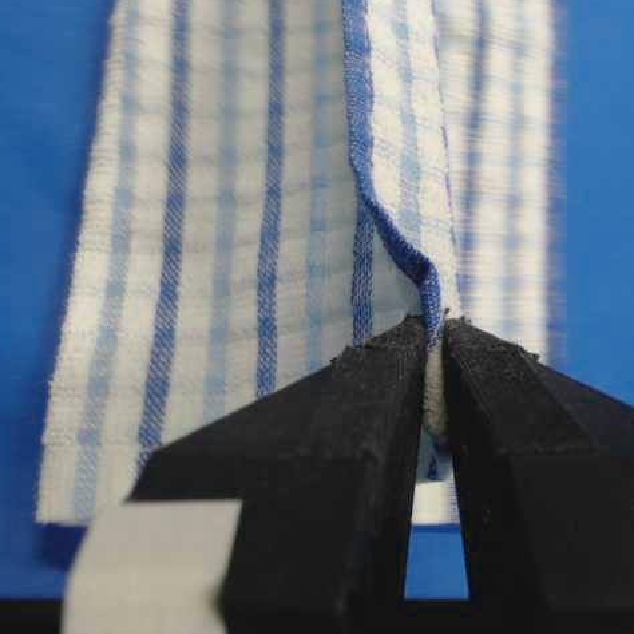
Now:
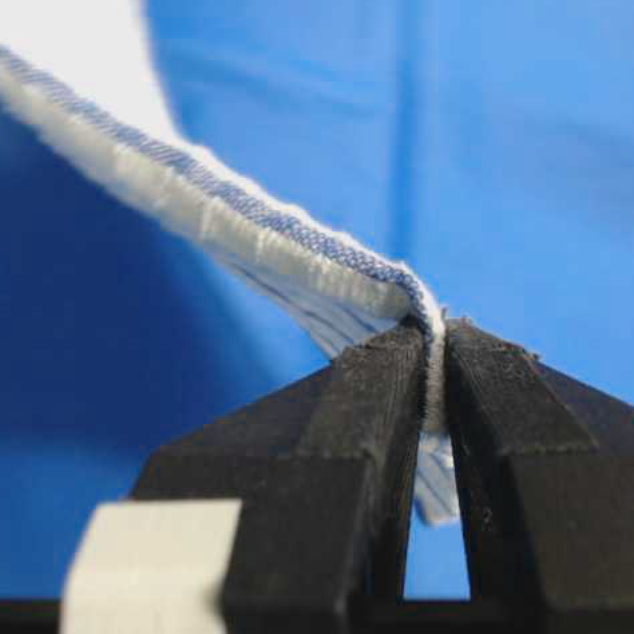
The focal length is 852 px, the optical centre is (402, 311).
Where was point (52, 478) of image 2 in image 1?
[30, 216]
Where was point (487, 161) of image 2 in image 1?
out of view
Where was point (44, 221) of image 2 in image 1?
out of view
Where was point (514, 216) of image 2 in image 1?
out of view
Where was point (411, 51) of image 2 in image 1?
out of view
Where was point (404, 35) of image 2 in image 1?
out of view
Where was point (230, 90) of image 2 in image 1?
out of view
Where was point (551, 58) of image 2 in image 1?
out of view
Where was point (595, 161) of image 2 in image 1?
out of view
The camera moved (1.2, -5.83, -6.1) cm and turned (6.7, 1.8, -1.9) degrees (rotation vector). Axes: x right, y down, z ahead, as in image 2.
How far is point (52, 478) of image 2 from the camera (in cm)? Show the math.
Same point in image 1: (30, 216)
Lens distortion: small
With the camera's turn undone = (30, 216) rotated by (-6.7, -1.8, 1.9) degrees = (2, 303)
Disparity in y = 303 - 478 = -175 px
Pixels from centre = 303 - 311 = -8 px
Depth = (focal length * move down - pixels from centre * move ahead) / disparity = (852 * (-5.83) - (-8) * (-6.1)) / (-175) = (-4967.16 - 48.8) / (-175) = -5015.96 / (-175) = 28.7 cm
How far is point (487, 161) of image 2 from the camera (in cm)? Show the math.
Same point in image 1: out of view, so can't triangulate
Depth ~ 39.1 cm
